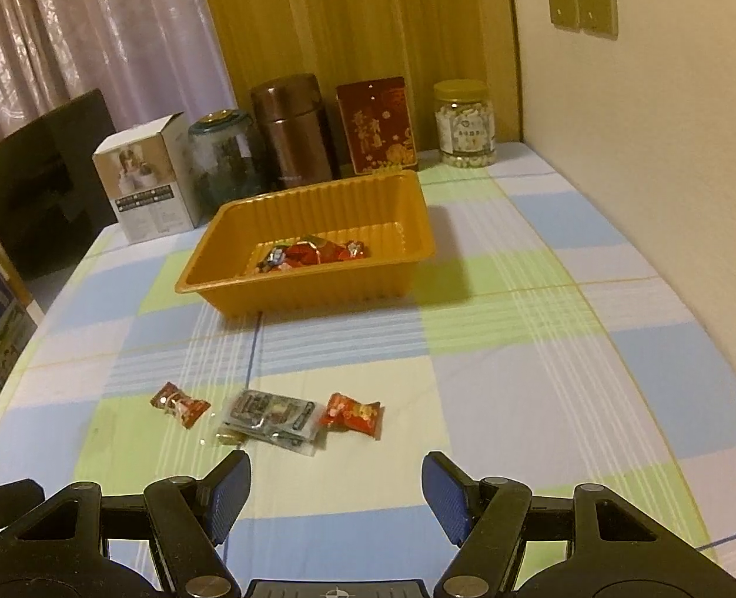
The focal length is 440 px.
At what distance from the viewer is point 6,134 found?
4.168ft

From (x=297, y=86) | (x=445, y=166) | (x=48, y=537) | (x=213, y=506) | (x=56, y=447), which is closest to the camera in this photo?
(x=48, y=537)

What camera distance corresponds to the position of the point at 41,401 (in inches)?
16.26

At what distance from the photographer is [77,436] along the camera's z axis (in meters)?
0.36

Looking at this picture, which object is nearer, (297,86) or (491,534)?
(491,534)

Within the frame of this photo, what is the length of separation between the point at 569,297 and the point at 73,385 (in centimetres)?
56.4

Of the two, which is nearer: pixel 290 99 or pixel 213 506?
pixel 213 506

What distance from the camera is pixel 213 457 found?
335 mm

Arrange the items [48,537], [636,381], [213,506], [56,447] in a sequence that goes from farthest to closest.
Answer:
[56,447] → [636,381] → [213,506] → [48,537]

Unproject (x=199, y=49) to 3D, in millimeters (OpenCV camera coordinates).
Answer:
(-561, -894, 1279)

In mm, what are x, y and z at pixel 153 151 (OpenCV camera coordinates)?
(-324, -238, 596)

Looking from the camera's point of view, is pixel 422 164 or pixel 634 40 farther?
pixel 422 164

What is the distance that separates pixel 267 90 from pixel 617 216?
52.9cm

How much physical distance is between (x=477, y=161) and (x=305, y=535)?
61.7cm

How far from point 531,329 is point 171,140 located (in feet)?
1.92

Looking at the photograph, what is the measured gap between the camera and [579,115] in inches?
21.58

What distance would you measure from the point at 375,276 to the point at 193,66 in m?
1.36

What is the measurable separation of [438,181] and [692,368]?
0.47 m

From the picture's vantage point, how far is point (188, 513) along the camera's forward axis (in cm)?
7.2

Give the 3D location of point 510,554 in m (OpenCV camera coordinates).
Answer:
(0.025, 0.042, 0.062)

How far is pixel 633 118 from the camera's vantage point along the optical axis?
0.42 metres

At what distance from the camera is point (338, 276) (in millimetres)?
429

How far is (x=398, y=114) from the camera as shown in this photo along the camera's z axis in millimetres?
647
